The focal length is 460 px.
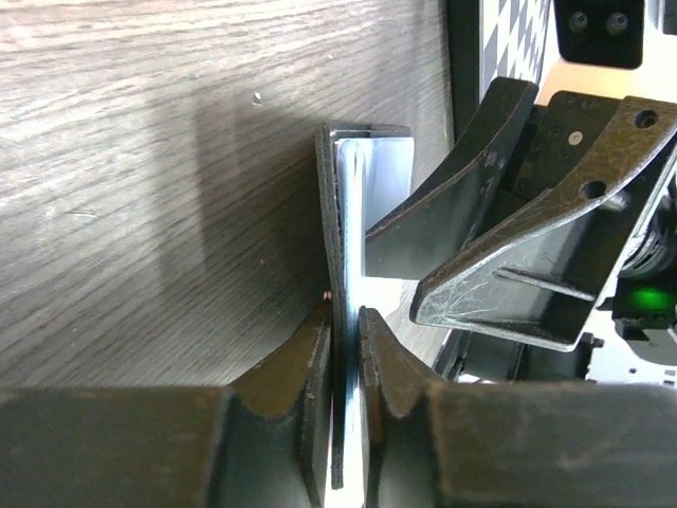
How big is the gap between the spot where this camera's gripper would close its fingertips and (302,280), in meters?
0.04

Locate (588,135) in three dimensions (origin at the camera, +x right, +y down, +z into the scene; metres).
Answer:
(0.107, -0.050, 0.191)

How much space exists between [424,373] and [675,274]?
246mm

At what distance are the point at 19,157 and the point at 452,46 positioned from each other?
261 mm

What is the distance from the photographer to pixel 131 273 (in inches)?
4.29

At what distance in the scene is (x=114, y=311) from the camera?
10.7 cm

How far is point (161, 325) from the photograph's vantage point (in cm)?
12.1

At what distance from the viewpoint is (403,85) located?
0.765 feet

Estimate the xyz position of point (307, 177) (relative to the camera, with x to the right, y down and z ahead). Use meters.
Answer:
(-0.011, -0.028, 0.169)

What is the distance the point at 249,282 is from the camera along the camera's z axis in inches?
5.95

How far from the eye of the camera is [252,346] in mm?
161

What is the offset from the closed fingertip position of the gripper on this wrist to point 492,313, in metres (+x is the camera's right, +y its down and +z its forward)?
(0.058, 0.004, 0.024)

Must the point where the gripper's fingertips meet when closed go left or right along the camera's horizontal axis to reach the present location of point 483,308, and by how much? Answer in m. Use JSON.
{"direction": "right", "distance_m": 0.053}

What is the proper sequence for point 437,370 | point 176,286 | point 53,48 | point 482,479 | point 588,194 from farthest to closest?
point 437,370 → point 588,194 → point 176,286 → point 53,48 → point 482,479

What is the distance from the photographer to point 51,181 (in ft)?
0.29

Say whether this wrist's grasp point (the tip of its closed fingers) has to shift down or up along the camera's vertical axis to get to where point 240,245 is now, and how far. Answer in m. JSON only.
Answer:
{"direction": "up", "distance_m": 0.022}

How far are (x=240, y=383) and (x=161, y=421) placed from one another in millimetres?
52

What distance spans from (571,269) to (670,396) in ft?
0.54

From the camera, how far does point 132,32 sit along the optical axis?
9.6 centimetres

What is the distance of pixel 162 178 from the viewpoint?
0.11 metres

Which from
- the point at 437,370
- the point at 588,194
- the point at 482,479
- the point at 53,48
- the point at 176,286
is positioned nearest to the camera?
the point at 482,479

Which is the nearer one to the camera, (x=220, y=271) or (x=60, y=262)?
(x=60, y=262)

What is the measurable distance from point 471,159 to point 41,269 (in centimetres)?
16.5

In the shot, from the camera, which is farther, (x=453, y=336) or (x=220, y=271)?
(x=453, y=336)

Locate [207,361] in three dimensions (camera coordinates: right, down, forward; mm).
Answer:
(-40, 33, 141)

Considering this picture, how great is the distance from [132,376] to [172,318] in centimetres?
1.7

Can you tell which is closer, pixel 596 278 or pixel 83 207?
pixel 83 207
